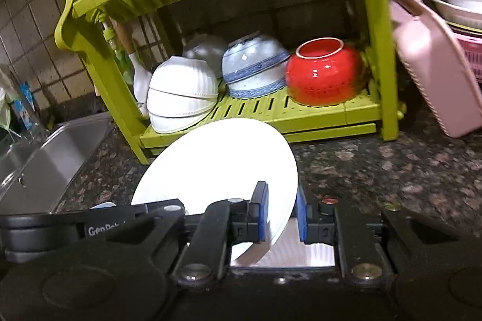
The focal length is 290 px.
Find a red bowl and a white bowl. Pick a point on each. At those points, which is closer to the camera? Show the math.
Red bowl: at (324, 70), depth ≈ 36.8 cm
White bowl: at (181, 75), depth ≈ 41.5 cm
Compare the depths: 36.8 < 41.5
Answer: red bowl
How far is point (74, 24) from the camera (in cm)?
32.1
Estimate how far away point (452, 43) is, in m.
0.242
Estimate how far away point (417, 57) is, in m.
0.281
